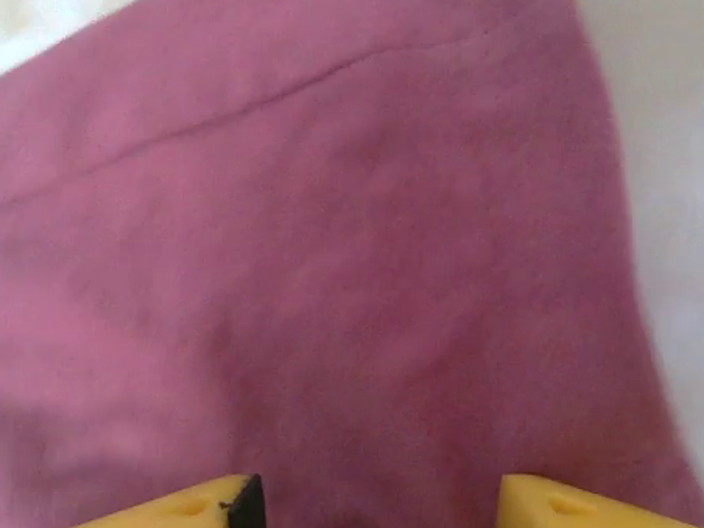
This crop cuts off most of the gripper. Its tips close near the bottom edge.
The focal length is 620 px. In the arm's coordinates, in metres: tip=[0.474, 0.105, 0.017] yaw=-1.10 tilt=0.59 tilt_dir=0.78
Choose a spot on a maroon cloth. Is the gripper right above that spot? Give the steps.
Maroon cloth: pixel (288, 228)
Going straight down, the gripper lands at: (388, 496)
Gap right in the image ≈ -0.017 m
Gap up in the image ≈ 0.044 m
Image right, in the arm's axes = (cos(yaw), sin(yaw)) = (cos(-1.10), sin(-1.10)) = (0.454, -0.891)
Image up, in the arm's axes = (-sin(yaw), cos(yaw)) = (0.891, 0.454)
Move = gap right × image right + gap up × image up = -0.017 × (0.454, -0.891) + 0.044 × (0.891, 0.454) = (0.031, 0.035) m
New position = tip + move = (0.474, 0.105) + (0.031, 0.035) = (0.505, 0.140) m
Length of the move = √(0.031² + 0.035²) = 0.047 m
Lined up (within 0.02 m)? 0.047 ≥ 0.02, so no
